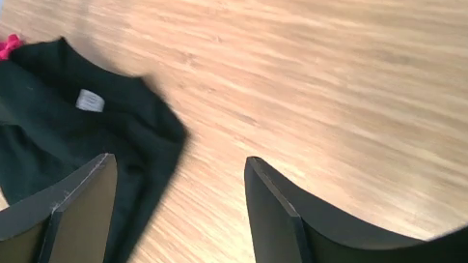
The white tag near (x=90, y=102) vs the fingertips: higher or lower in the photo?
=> Higher
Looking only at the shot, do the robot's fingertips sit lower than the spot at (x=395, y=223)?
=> No
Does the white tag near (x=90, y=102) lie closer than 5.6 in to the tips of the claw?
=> No
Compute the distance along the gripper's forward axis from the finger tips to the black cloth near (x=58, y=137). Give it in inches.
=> Around 5.7 in
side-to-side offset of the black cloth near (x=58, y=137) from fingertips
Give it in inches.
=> Left: 4.9 in
